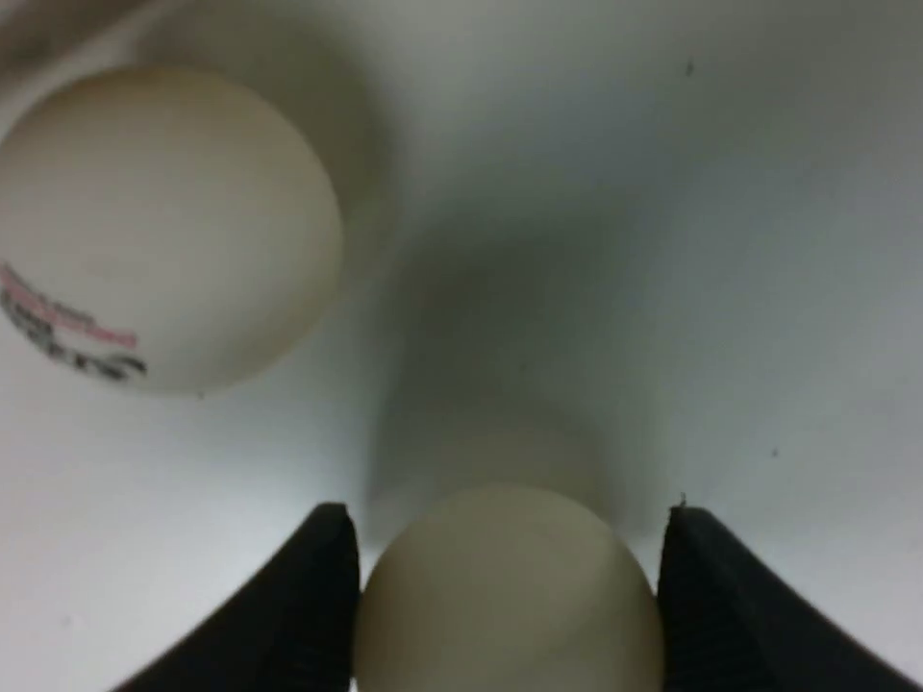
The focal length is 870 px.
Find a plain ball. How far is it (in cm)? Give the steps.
Position in the image: (511, 608)
Opposite edges: (365, 588), (650, 588)
Size in the image = 650 - 365 = 285 px
Real size: about 3.4 cm
Distance from the camera = focal length * real size / size in the image = 870 * 3.4 / 285 = 10.4 cm
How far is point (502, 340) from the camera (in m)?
0.125
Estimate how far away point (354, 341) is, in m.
0.125
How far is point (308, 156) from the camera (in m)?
0.096
